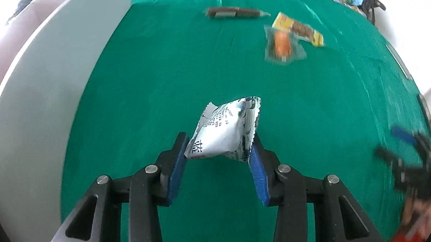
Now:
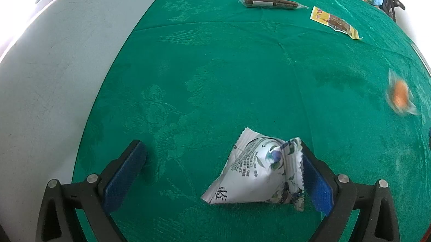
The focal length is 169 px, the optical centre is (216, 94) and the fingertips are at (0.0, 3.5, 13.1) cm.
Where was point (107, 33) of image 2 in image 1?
[84, 51]
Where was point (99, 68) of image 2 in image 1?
[78, 83]
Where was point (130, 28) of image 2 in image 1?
[104, 42]
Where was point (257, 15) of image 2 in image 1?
[218, 26]
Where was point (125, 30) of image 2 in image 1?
[99, 45]
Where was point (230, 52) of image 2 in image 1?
[187, 66]
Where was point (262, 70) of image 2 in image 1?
[212, 82]
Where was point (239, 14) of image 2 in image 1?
[201, 26]
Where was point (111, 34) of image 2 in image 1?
[87, 51]
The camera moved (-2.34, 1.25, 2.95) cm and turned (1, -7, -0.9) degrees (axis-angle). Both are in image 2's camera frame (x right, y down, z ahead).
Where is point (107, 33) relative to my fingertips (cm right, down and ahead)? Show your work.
In image 1: (84, 51)
Lens distortion: significant, but it mostly cancels in the depth
Corrected for the turn = (84, 51) rotated by (-1, 7, 0.9) degrees = (116, 56)
Disparity in y = 56 - 33 = 23 px
Pixels from centre = 56 - 94 = -38 px
Depth = (focal length × move down - pixels from centre × move ahead) / disparity = (169 × 1.25 - (-38) × 2.95) / 23 = (211.25 - (-112.1)) / 23 = 323.35 / 23 = 14.1 cm
Right of the camera ≈ -11.3 cm
Down from the camera ≈ -6.3 cm
From the fingertips = (right, down, depth) - fingertips = (-11.3, -6.3, 14.1) - (0.0, 3.5, 13.1) = (-11.3, -9.8, 1.0) cm
If I closed now, would that point be between the fingertips? no
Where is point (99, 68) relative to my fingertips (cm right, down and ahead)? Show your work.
In image 1: (78, 83)
Lens distortion: significant, but it mostly cancels in the depth
Corrected for the turn = (78, 83) rotated by (-1, 7, 0.9) degrees = (110, 85)
Disparity in y = 85 - 68 = 17 px
Pixels from centre = 85 - 94 = -9 px
Depth = (focal length × move down - pixels from centre × move ahead) / disparity = (169 × 1.25 - (-9) × 2.95) / 17 = (211.25 - (-26.55)) / 17 = 237.8 / 17 = 14.0 cm
Right of the camera ≈ -11.8 cm
Down from the camera ≈ -2.6 cm
From the fingertips = (right, down, depth) - fingertips = (-11.8, -2.6, 14.0) - (0.0, 3.5, 13.1) = (-11.8, -6.1, 0.9) cm
If I closed now, would that point be between the fingertips? no
